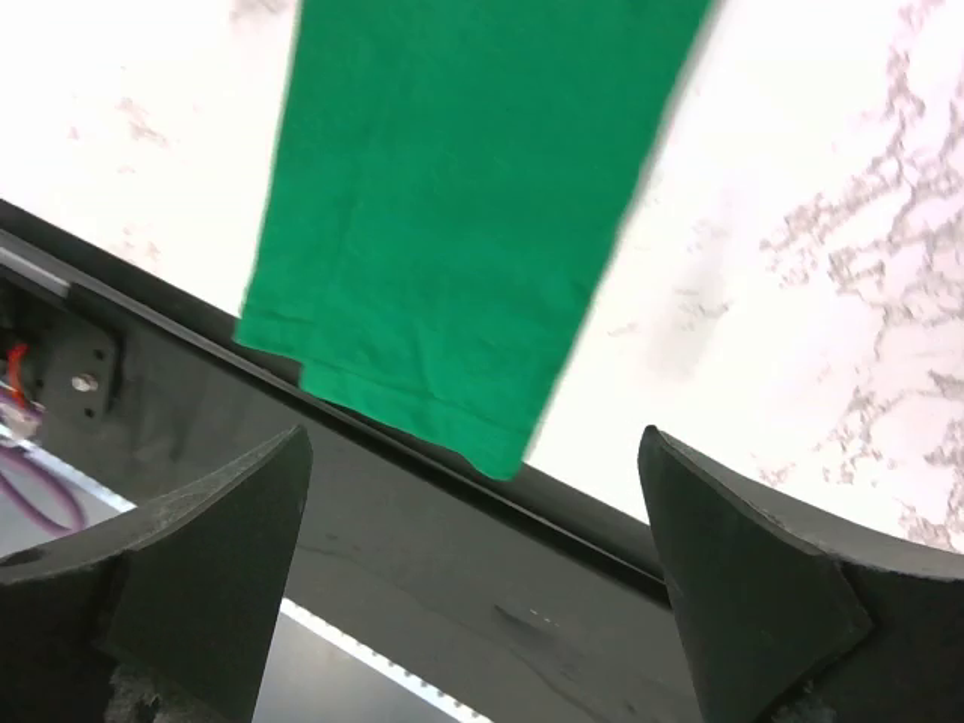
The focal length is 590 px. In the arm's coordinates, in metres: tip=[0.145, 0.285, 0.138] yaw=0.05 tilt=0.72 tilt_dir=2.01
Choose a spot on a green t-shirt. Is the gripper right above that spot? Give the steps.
Green t-shirt: at (467, 142)
Spot straight below the gripper: (560, 354)
Gap right in the image ≈ -0.041 m
Gap up in the image ≈ 0.092 m
Image right, in the arm's axes = (cos(yaw), sin(yaw)) = (cos(0.05), sin(0.05)) = (0.999, 0.050)
Image up, in the arm's axes = (-sin(yaw), cos(yaw)) = (-0.050, 0.999)
Move = gap right × image right + gap up × image up = -0.041 × (0.999, 0.050) + 0.092 × (-0.050, 0.999) = (-0.046, 0.090) m
Goal = tip + move = (0.145, 0.285) + (-0.046, 0.090) = (0.099, 0.375) m
Length of the move = √((-0.046)² + 0.090²) = 0.101 m
Lined up (within 0.02 m)? 0.101 ≥ 0.02, so no
